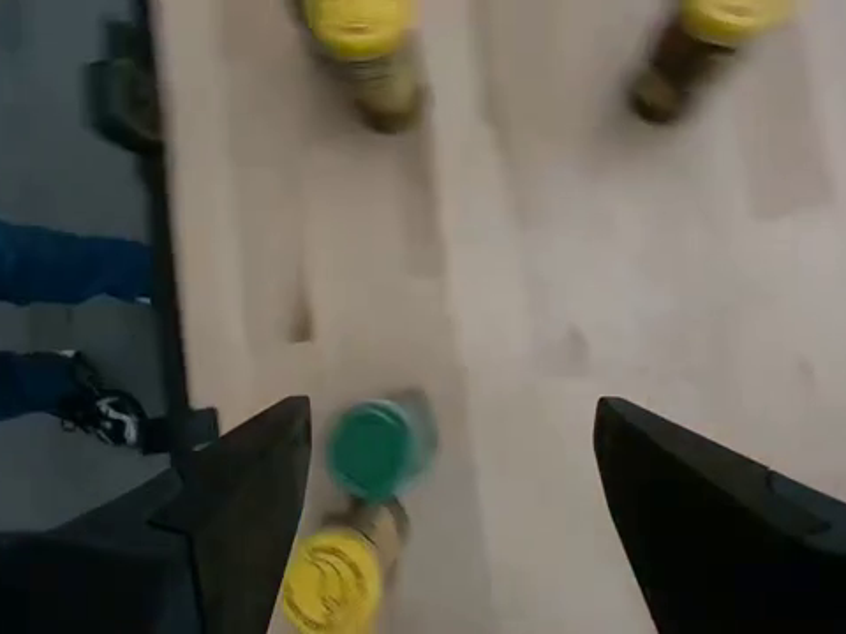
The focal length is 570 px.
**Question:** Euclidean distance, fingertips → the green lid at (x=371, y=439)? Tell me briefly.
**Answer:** My estimate: 6.4 in.

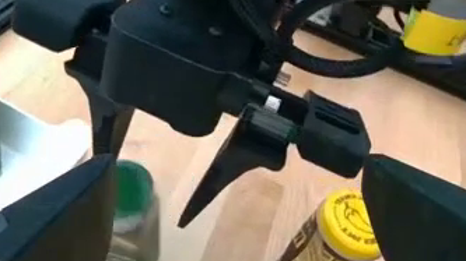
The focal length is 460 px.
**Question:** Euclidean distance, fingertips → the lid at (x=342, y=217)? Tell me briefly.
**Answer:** My estimate: 8.6 in.

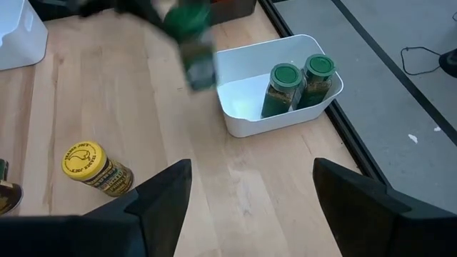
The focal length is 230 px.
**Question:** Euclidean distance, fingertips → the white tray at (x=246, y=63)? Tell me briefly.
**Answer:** My estimate: 13.9 in.

